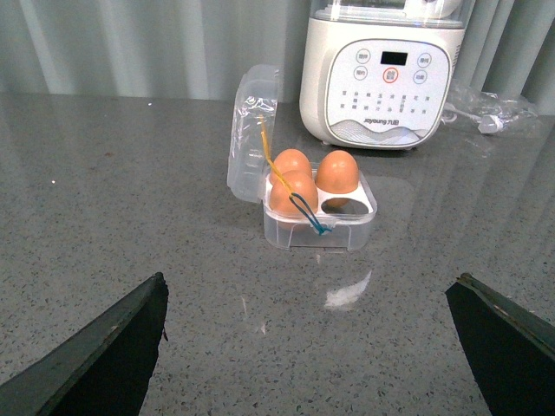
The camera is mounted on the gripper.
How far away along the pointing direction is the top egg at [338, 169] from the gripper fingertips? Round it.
23 cm
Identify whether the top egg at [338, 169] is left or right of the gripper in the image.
right
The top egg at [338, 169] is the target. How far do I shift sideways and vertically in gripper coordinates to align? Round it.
right: 5 cm, down: 6 cm
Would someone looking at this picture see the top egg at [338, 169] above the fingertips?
yes
